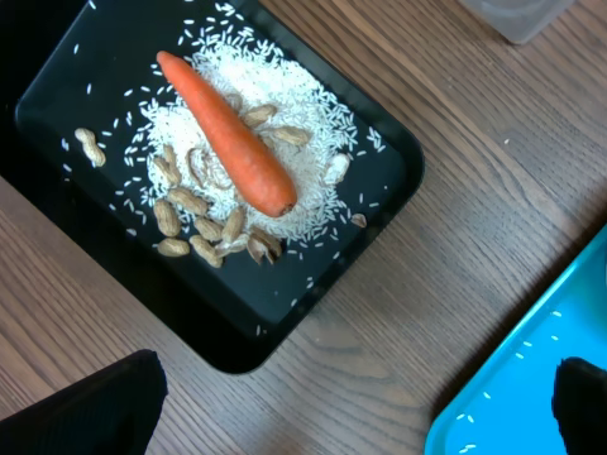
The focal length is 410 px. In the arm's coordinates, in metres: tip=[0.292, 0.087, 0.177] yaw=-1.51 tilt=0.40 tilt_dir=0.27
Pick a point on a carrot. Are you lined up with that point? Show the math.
Carrot: pixel (262, 181)
Where the gripper would land: (383, 261)
Offset right in the image ≈ -0.070 m
Offset up in the image ≈ 0.051 m
Image right, in the arm's axes = (cos(yaw), sin(yaw)) = (cos(-1.51), sin(-1.51)) = (0.061, -0.998)
Image up, in the arm's axes = (-sin(yaw), cos(yaw)) = (0.998, 0.061)
Move = offset right × image right + offset up × image up = -0.070 × (0.061, -0.998) + 0.051 × (0.998, 0.061) = (0.047, 0.073) m
Goal = tip + move = (0.292, 0.087) + (0.047, 0.073) = (0.339, 0.160) m
Distance to move = √(0.047² + 0.073²) = 0.087 m
Lined up (within 0.02 m)? 0.087 ≥ 0.02, so no
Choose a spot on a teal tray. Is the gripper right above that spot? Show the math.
Teal tray: pixel (495, 421)
Where the gripper would land: (383, 261)
Offset right in the image ≈ 0.077 m
Offset up in the image ≈ -0.108 m
Image right, in the arm's axes = (cos(yaw), sin(yaw)) = (cos(-1.51), sin(-1.51)) = (0.061, -0.998)
Image up, in the arm's axes = (-sin(yaw), cos(yaw)) = (0.998, 0.061)
Move = offset right × image right + offset up × image up = 0.077 × (0.061, -0.998) + (-0.108) × (0.998, 0.061) = (-0.103, -0.083) m
Goal = tip + move = (0.292, 0.087) + (-0.103, -0.083) = (0.189, 0.004) m
Distance to move = √((-0.103)² + (-0.083)²) = 0.132 m
Lined up (within 0.02 m)? 0.132 ≥ 0.02, so no
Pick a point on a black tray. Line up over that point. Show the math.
Black tray: pixel (23, 103)
Where the gripper would land: (383, 261)
Offset right in the image ≈ -0.264 m
Offset up in the image ≈ 0.111 m
Image right, in the arm's axes = (cos(yaw), sin(yaw)) = (cos(-1.51), sin(-1.51)) = (0.061, -0.998)
Image up, in the arm's axes = (-sin(yaw), cos(yaw)) = (0.998, 0.061)
Move = offset right × image right + offset up × image up = -0.264 × (0.061, -0.998) + 0.111 × (0.998, 0.061) = (0.095, 0.270) m
Goal = tip + move = (0.292, 0.087) + (0.095, 0.270) = (0.387, 0.357) m
Distance to move = √(0.095² + 0.270²) = 0.286 m
Lined up before the move (within 0.02 m)? 0.286 ≥ 0.02, so no
